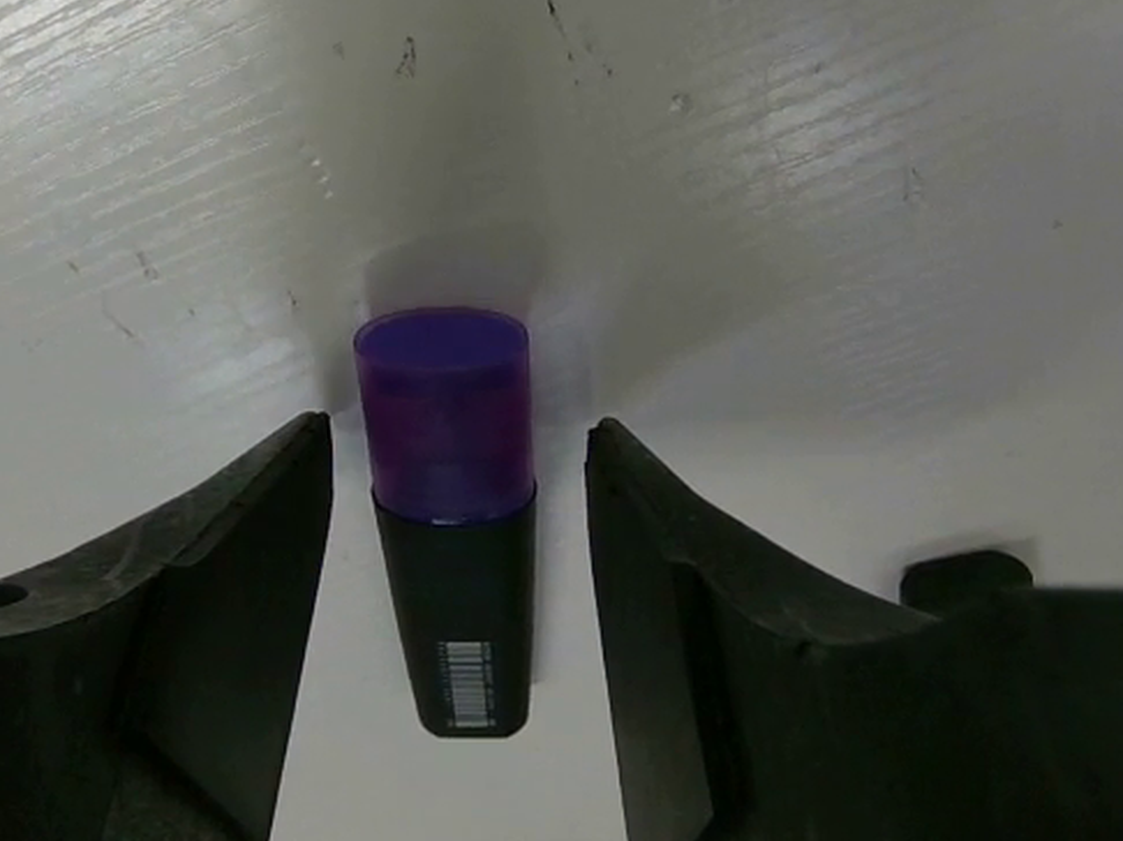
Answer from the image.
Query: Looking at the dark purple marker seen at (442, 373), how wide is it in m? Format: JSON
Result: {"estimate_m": 0.025}
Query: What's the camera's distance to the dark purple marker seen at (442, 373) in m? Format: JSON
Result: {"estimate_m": 0.128}
